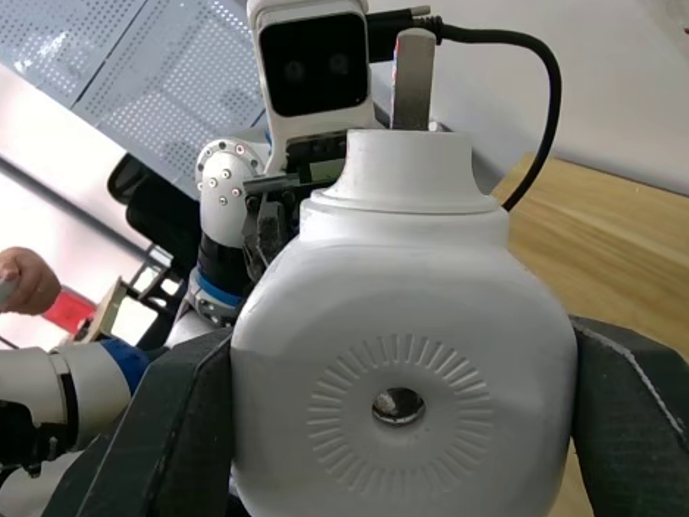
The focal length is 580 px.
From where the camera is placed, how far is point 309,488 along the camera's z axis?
3.71 inches

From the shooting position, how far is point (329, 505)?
9.5 centimetres

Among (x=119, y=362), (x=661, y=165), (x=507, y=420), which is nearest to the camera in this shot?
(x=507, y=420)

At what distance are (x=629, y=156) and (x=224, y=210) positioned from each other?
15.78 inches

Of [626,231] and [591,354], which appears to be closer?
[591,354]

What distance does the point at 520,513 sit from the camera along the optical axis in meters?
0.09

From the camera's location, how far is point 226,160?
0.35 metres

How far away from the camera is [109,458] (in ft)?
0.21

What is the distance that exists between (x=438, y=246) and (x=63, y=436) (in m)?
0.34

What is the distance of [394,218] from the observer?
0.299 feet

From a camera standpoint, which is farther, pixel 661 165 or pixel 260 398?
pixel 661 165

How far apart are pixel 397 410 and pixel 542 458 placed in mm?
24

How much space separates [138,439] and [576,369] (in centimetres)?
6.6

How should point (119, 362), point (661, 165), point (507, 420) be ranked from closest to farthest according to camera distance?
1. point (507, 420)
2. point (119, 362)
3. point (661, 165)

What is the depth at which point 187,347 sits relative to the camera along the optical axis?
9.4cm

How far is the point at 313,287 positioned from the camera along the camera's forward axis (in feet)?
0.28

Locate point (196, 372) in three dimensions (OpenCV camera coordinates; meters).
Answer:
(-0.021, 0.016, 0.082)

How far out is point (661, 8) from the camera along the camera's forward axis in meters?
0.28

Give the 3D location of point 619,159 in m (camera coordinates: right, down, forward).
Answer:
(0.273, -0.098, 0.569)

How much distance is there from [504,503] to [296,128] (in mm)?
185

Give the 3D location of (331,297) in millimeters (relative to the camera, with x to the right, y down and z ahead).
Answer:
(-2, 6, 86)
